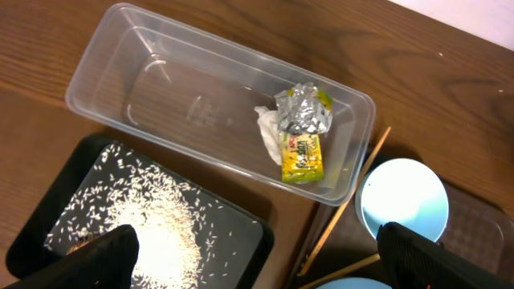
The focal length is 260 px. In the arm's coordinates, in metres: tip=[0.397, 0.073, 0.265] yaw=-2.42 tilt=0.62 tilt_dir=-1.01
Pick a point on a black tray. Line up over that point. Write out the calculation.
Black tray: pixel (29, 256)
Spot straight below the gripper: (236, 198)
Offset right in the picture ≈ -0.254 m
Offset up in the picture ≈ -0.071 m
Picture right, in the arm's axes = (cos(yaw), sin(yaw)) = (cos(-2.42), sin(-2.42)) = (-0.751, -0.661)
Picture up, in the arm's axes = (-sin(yaw), cos(yaw)) = (0.661, -0.751)
Move = offset right * picture right + offset up * picture up = -0.254 * (-0.751, -0.661) + (-0.071) * (0.661, -0.751) = (0.144, 0.221) m
Target = tip + move = (0.397, 0.073) + (0.144, 0.221) = (0.541, 0.294) m
Distance to move = sqrt(0.144^2 + 0.221^2) = 0.264 m
Lined up already (within 0.02 m)? 0.264 >= 0.02, so no
